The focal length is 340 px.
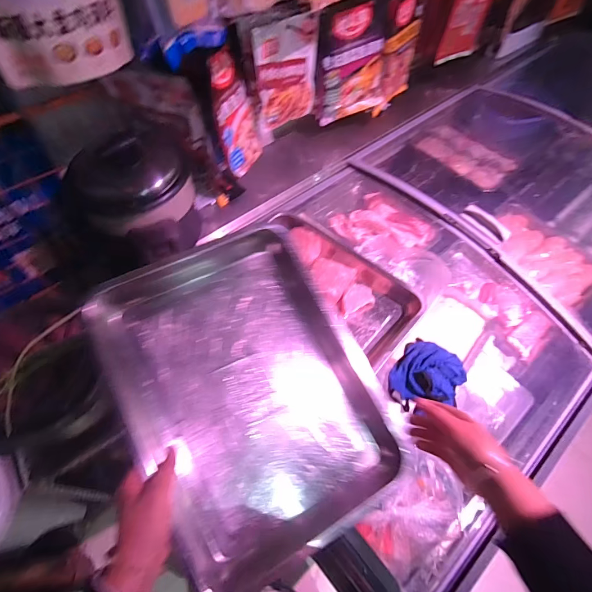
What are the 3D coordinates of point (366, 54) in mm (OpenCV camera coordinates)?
(167, -578, 846)

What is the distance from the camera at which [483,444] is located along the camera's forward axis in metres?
0.390

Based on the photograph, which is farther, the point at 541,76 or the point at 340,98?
the point at 541,76

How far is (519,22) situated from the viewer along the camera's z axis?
127.1 cm

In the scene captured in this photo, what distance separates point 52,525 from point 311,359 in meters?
1.050

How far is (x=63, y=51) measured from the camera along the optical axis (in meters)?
0.423

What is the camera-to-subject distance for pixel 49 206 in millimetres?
697

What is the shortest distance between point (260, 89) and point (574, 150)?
1.308 meters

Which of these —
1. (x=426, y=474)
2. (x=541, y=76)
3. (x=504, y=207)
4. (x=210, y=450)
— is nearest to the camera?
(x=210, y=450)

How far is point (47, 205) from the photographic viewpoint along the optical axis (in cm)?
69.5

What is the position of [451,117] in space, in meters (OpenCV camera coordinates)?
(0.581, -0.669, 1.335)

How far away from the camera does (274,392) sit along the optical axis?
46.5 centimetres

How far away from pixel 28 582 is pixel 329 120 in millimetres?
1440

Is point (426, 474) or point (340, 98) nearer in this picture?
point (426, 474)

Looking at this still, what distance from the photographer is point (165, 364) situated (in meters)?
0.439

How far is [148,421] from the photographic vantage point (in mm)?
404

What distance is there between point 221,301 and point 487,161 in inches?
50.66

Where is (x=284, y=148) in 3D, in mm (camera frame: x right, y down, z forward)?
(-37, -419, 986)

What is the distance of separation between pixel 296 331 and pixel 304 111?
606 mm

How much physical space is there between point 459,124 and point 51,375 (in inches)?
60.37

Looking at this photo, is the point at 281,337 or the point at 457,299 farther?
the point at 457,299

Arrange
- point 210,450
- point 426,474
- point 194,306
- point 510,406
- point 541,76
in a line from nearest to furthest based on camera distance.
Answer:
point 210,450 < point 194,306 < point 426,474 < point 510,406 < point 541,76

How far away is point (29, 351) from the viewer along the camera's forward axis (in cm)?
65.8
